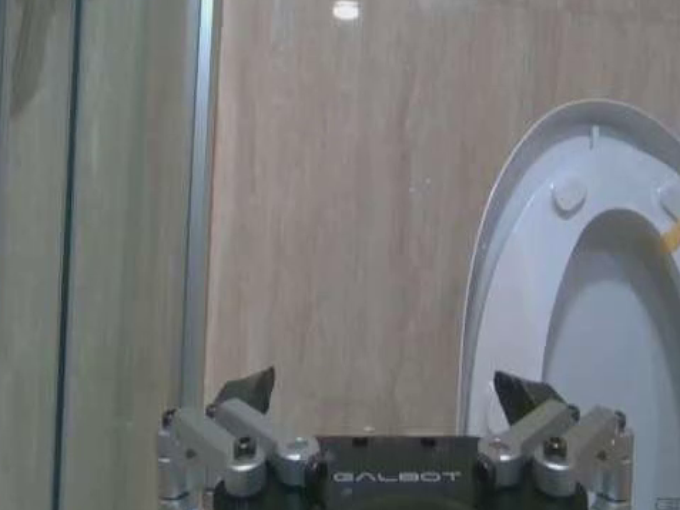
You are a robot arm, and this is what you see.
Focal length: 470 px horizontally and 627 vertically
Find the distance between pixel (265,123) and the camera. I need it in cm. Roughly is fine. 85
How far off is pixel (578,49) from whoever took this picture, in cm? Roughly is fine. 86
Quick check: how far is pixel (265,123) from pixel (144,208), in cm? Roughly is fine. 26
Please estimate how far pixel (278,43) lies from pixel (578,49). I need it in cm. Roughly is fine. 58
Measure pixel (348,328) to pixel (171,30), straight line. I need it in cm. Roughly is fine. 48
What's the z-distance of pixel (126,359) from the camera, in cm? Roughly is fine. 67
